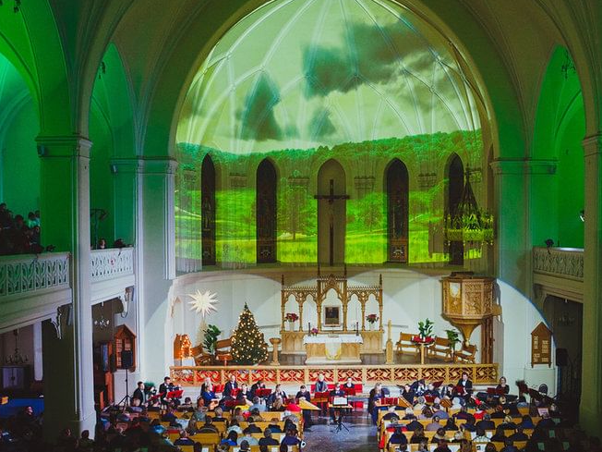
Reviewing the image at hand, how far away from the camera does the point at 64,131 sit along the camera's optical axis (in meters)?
16.7

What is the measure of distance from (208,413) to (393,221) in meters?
14.4

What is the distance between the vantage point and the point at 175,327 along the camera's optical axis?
998 inches

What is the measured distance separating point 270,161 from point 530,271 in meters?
12.2

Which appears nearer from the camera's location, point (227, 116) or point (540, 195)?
point (540, 195)

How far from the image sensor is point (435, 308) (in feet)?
94.1

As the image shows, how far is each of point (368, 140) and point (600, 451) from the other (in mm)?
18163

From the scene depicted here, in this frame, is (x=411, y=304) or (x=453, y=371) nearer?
(x=453, y=371)

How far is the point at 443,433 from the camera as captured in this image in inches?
628

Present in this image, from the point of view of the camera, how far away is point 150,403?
19.9 meters

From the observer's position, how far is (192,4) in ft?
72.5

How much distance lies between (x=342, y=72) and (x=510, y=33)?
8.29m

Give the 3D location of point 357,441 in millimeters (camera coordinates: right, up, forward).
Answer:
(1496, -5665, 18941)

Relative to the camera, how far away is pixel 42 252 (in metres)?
15.5

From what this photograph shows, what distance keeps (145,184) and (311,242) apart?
371 inches

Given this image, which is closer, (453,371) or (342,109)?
(453,371)

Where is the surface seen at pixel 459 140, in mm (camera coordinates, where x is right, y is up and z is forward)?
(6102, 3304, 27815)

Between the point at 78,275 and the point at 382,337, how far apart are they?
1407cm

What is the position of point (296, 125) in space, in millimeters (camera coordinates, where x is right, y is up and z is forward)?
(-149, 4095, 29909)

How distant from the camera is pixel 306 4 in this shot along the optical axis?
25934 millimetres

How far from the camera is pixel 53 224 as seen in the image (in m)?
16.7
